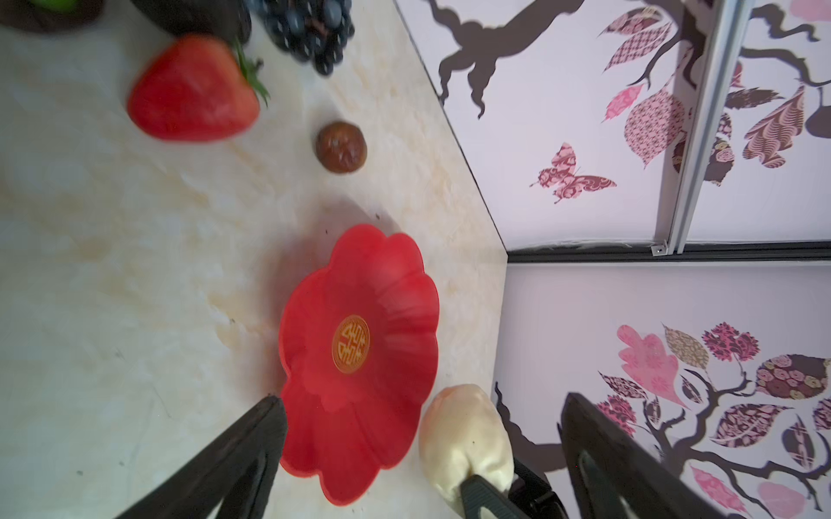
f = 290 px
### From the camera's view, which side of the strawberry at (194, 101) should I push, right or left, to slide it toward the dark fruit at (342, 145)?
Left

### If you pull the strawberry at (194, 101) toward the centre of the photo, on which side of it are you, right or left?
Right

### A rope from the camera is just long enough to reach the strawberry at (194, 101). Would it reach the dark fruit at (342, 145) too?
No

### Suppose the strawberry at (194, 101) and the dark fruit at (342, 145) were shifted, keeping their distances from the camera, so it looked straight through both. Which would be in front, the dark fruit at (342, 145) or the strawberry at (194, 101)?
The strawberry

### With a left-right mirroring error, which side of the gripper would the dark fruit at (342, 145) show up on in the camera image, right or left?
Right

